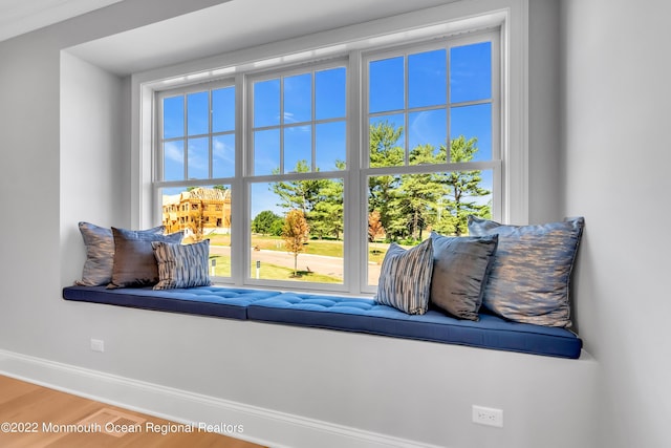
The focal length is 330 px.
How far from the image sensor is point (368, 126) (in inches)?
89.1

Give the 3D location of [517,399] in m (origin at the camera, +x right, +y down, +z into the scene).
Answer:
(0.78, 0.75, 1.41)

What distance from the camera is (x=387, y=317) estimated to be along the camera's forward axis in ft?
5.28

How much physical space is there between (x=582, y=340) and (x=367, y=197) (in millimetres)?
1368

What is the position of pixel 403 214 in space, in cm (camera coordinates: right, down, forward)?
(45, -6, 218)

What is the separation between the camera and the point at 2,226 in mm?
2748

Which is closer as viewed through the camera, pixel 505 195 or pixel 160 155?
pixel 505 195

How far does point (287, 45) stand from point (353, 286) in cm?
176

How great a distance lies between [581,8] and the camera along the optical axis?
1.48 metres

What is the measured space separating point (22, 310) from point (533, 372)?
359 cm

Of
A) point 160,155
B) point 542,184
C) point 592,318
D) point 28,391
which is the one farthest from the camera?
point 160,155

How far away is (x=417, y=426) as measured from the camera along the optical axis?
155cm

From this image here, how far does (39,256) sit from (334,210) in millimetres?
2349

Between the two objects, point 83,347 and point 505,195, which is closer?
point 505,195

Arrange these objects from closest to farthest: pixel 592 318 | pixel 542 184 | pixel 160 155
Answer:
1. pixel 592 318
2. pixel 542 184
3. pixel 160 155

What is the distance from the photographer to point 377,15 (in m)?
2.06

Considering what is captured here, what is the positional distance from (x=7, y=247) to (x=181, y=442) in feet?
7.66

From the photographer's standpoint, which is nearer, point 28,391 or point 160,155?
point 28,391

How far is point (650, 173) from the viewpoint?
101 centimetres

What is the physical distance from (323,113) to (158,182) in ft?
5.32

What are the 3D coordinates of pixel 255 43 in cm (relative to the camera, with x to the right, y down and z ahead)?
(-59, -132, 242)

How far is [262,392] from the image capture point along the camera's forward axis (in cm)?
181

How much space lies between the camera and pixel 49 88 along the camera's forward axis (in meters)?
2.55
